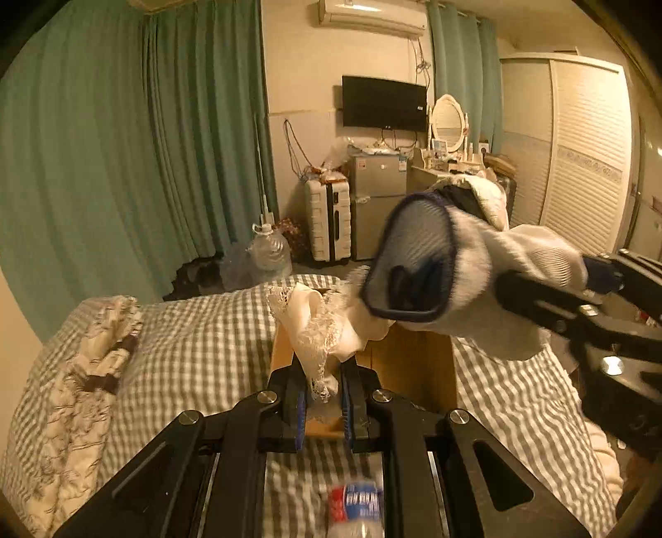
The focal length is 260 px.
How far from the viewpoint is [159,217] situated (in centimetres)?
160.8

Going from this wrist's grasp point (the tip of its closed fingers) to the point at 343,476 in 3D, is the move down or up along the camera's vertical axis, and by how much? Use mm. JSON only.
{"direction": "down", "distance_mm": 227}

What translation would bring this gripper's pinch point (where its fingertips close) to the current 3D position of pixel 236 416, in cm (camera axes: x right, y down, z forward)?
(-2.6, 0.7, -6.2)

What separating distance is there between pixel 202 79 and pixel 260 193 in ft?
3.715

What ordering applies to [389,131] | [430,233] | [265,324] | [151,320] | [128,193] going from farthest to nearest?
[389,131], [128,193], [151,320], [265,324], [430,233]

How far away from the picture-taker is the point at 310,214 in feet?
5.569

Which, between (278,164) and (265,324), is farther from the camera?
(278,164)

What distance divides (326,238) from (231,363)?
4.869ft

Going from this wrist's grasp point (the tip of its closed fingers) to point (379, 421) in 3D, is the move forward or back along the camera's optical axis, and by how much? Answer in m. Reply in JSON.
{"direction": "back", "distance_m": 0.060}

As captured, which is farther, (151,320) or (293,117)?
(293,117)

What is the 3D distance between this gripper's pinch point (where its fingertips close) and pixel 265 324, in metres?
0.314

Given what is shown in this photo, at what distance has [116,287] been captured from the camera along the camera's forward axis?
3.251 feet

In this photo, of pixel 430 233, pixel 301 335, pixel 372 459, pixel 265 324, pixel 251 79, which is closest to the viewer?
pixel 430 233

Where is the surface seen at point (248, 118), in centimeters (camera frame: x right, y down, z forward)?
(-56.7, -127.4, 162.3)

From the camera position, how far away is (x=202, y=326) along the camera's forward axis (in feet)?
1.358

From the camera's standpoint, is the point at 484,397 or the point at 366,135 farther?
the point at 366,135

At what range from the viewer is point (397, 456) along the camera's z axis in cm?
5.2

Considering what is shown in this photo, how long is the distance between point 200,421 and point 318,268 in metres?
1.850

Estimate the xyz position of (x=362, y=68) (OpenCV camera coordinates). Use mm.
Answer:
(321, -1694, 1460)

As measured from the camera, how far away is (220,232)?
203.3 centimetres

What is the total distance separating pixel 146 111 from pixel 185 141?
0.455 metres

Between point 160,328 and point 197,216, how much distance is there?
1756mm

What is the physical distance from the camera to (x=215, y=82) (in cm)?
135.0

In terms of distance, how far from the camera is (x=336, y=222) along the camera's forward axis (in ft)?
5.622

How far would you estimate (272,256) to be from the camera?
1.539 m

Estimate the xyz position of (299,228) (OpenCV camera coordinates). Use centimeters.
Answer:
(-16.5, -41.5, 189.5)

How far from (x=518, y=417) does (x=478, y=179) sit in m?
1.159
